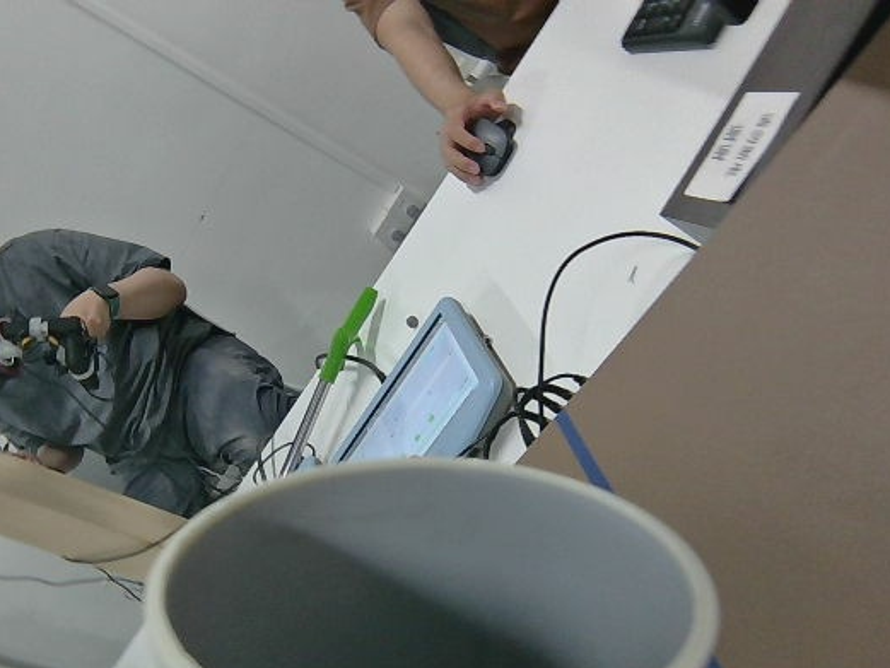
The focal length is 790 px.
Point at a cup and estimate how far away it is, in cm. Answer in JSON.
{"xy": [417, 639], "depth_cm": 16.1}
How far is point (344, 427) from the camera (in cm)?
108.2
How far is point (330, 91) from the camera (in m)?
2.232
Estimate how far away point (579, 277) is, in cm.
75.6
